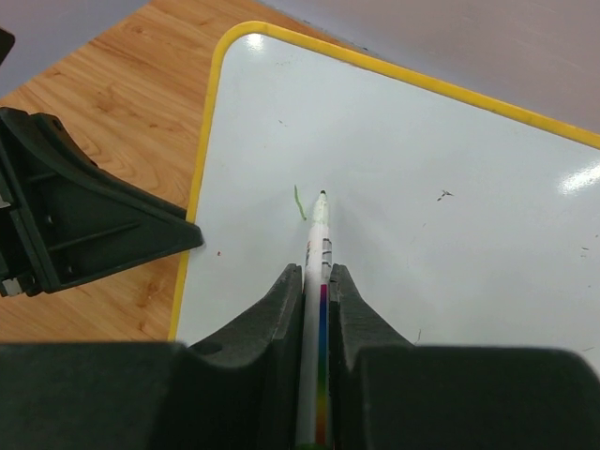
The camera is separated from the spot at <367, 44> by 22.5 inches.
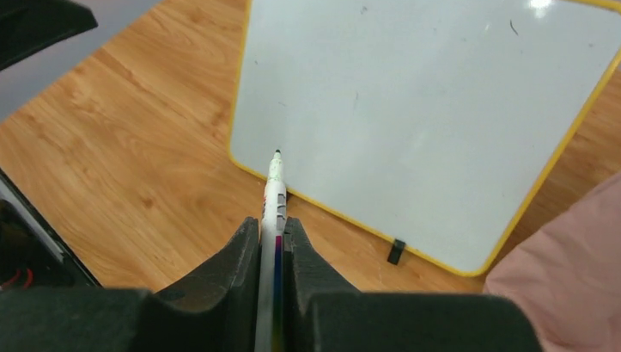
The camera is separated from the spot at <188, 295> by 2.7 inches.
